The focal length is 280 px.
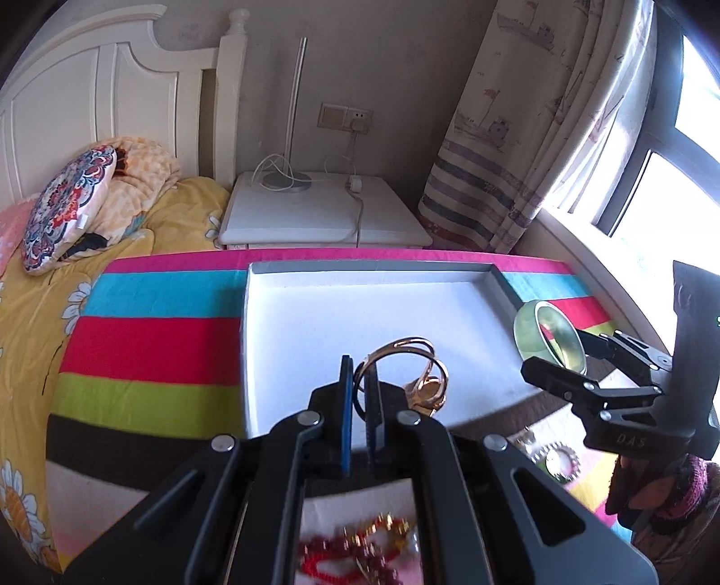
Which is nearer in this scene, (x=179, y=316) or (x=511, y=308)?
(x=179, y=316)

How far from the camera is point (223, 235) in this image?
0.554 meters

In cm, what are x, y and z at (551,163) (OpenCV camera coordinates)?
(41.9, -29.2, 44.7)

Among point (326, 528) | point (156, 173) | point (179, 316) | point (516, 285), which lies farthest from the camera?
point (156, 173)

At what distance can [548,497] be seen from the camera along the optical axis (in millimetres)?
41

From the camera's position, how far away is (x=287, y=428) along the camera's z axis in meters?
0.070

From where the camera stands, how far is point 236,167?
30.83 inches

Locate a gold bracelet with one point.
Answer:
[404,374]

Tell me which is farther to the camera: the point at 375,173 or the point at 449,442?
the point at 375,173

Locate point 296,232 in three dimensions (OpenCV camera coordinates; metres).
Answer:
(-0.142, -0.145, 0.604)

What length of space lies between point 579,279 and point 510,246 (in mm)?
193

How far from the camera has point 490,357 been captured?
25.9 centimetres

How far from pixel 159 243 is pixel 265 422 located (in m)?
0.571

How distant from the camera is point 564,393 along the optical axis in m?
0.124

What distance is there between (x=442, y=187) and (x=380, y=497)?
2.506 feet

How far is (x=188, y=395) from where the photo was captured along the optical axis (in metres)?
0.173

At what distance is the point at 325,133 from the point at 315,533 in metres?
0.961

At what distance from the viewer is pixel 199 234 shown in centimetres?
56.2
